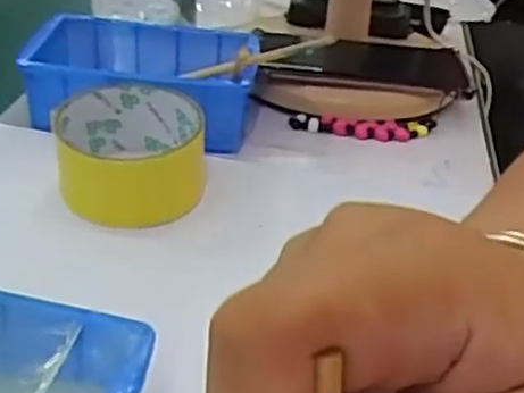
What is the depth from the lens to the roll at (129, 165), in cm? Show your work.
Edges: (55, 153), (204, 153)
Physical size across the line of sight: about 8.7 cm
Apparent size = 204 - 55 = 149 px
Focal length: about 780 px
Distance = focal length * physical size / apparent size = 780 * 8.7 / 149 = 45.5 cm
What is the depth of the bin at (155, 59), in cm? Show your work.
Edges: (16, 64), (251, 90)
Physical size across the line of sight: about 16.2 cm
Apparent size = sqrt((251 - 16)^2 + (90 - 64)^2) = 236 px
Distance = focal length * physical size / apparent size = 780 * 16.2 / 236 = 53.5 cm
